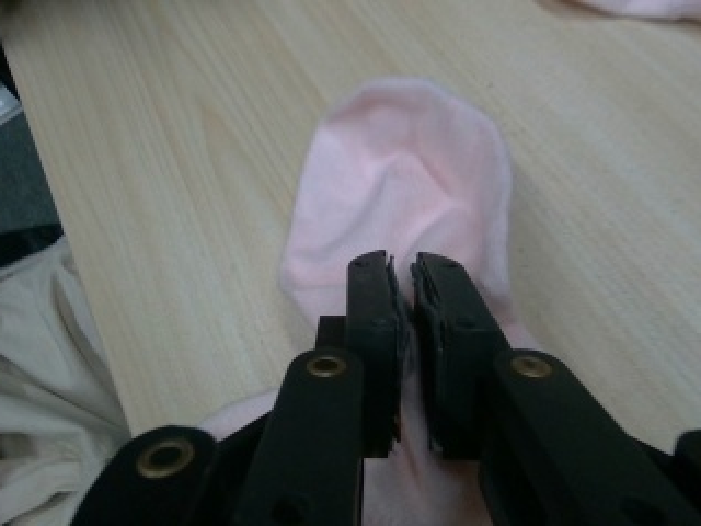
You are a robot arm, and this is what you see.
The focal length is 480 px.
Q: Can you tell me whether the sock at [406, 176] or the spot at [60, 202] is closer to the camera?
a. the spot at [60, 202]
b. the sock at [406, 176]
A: b
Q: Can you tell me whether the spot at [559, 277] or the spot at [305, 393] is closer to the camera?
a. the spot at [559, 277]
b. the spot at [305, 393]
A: b
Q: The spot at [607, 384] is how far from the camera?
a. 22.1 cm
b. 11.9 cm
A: b
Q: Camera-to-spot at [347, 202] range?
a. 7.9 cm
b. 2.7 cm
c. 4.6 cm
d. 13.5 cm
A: d
